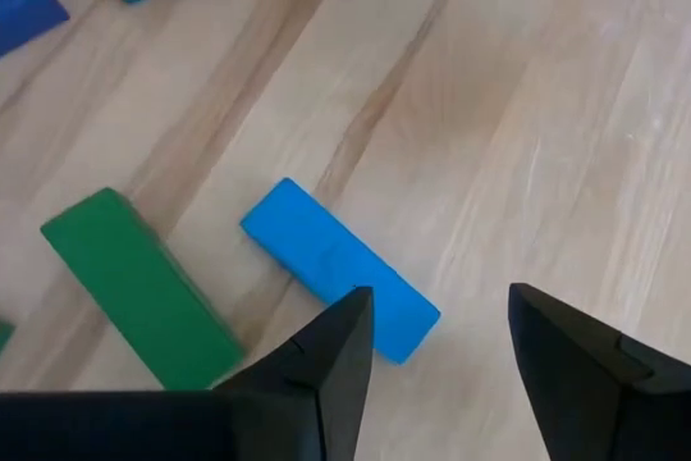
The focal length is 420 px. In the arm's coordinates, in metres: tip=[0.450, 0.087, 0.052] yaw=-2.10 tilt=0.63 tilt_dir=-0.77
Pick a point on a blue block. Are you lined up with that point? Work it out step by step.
Blue block: pixel (339, 268)
Going straight down, the gripper lands at: (409, 312)
Error right in the picture ≈ -0.026 m
Error up in the picture ≈ 0.014 m
Picture right, in the arm's axes = (cos(yaw), sin(yaw)) = (cos(-2.10), sin(-2.10)) = (-0.505, -0.863)
Picture up, in the arm's axes = (-sin(yaw), cos(yaw)) = (0.863, -0.505)
Move = error right * picture right + error up * picture up = -0.026 * (-0.505, -0.863) + 0.014 * (0.863, -0.505) = (0.025, 0.015) m
New position = tip + move = (0.450, 0.087) + (0.025, 0.015) = (0.475, 0.102) m
Length of the move = sqrt(0.025^2 + 0.015^2) = 0.029 m
Lined up (within 0.02 m)? 0.029 >= 0.02, so no
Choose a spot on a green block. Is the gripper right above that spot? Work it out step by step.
Green block: pixel (142, 288)
Going straight down, the gripper lands at: (409, 312)
Error right in the picture ≈ -0.087 m
Error up in the picture ≈ 0.005 m
Picture right, in the arm's axes = (cos(yaw), sin(yaw)) = (cos(-2.10), sin(-2.10)) = (-0.505, -0.863)
Picture up, in the arm's axes = (-sin(yaw), cos(yaw)) = (0.863, -0.505)
Move = error right * picture right + error up * picture up = -0.087 * (-0.505, -0.863) + 0.005 * (0.863, -0.505) = (0.048, 0.073) m
New position = tip + move = (0.450, 0.087) + (0.048, 0.073) = (0.498, 0.160) m
Length of the move = sqrt(0.048^2 + 0.073^2) = 0.087 m
Lined up (within 0.02 m)? 0.087 >= 0.02, so no
